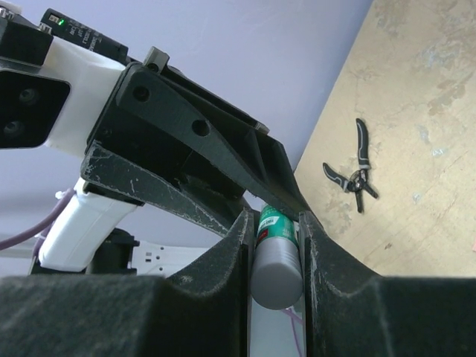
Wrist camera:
Set the gripper width for the glue stick: how wide is it? Roughly is fine.
17 millimeters
Depth to the pliers, please.
1: 913 millimeters
2: 1434 millimeters
3: 370 millimeters
4: 581 millimeters
4
Distance from the glue stick at pixel <276, 271> to the pliers at pixel <355, 184>?
1: 155 millimeters
2: 274 millimeters
3: 482 millimeters
3
